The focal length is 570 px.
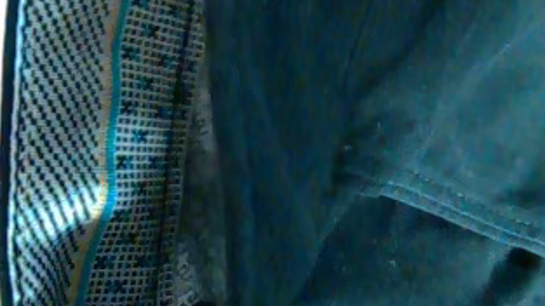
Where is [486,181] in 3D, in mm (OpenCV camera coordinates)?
(77, 10, 210)

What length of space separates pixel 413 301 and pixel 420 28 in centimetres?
10.2

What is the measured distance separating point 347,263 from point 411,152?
4.4 cm

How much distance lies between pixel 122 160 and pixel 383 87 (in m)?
0.087

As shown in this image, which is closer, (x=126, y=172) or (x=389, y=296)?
(x=126, y=172)

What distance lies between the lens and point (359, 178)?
19.2cm

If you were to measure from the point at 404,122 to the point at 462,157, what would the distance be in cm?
3.0

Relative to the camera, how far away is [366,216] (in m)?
0.199

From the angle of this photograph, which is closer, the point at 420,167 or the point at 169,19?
the point at 169,19

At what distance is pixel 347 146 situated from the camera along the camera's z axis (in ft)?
0.606

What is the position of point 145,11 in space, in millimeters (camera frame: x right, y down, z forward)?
(-32, -35, 138)

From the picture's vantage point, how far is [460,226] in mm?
215

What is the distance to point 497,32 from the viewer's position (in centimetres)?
18.0

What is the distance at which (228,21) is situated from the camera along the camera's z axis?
14.8 cm

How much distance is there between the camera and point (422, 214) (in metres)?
0.207

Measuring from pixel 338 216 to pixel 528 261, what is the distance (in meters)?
0.092

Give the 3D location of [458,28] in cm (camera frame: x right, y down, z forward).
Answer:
(5.7, -3.8, 17.6)

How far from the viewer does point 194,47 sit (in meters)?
0.145

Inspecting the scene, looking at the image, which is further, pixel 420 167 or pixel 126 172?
pixel 420 167

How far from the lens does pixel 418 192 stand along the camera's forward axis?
20.3cm

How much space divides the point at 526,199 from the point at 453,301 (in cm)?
4.8
